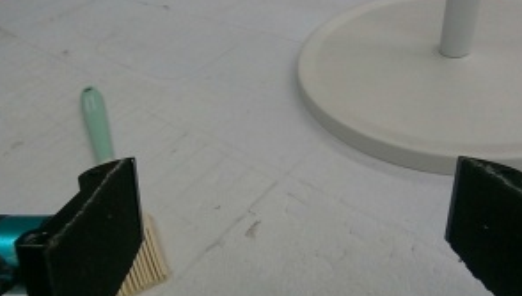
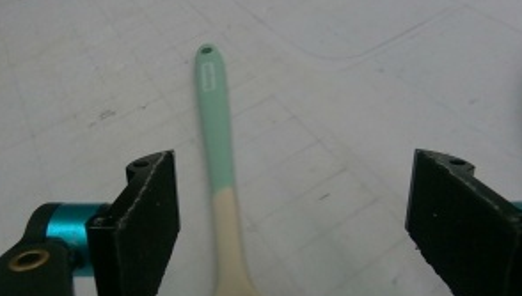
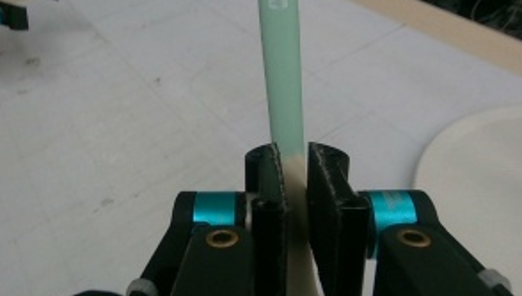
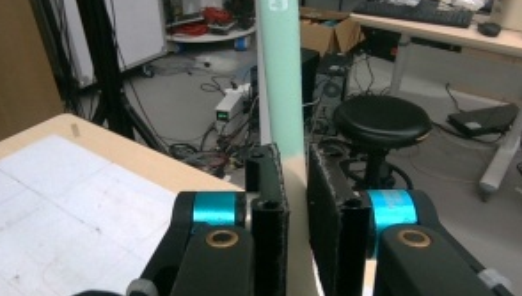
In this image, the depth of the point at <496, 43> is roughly 1.35 m.
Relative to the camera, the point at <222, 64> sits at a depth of 2.97 m.
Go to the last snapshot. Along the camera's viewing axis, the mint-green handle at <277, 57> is 0.12 m out.
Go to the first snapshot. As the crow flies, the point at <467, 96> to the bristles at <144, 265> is 0.20 m.
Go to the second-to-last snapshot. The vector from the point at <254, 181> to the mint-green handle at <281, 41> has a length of 0.04 m.
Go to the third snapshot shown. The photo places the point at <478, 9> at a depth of 1.59 m.
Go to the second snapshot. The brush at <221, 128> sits 0.19 m from the camera.
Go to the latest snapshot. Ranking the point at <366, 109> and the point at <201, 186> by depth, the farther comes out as the point at <366, 109>.
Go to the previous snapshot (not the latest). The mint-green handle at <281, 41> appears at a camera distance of 0.11 m.
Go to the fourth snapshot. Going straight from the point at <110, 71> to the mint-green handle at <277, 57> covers 1.56 m.
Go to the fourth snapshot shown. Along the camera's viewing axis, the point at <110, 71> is 1.53 m out.
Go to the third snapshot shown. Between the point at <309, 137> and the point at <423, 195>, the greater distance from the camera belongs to the point at <309, 137>.
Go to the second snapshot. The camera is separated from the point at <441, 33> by 0.22 m.
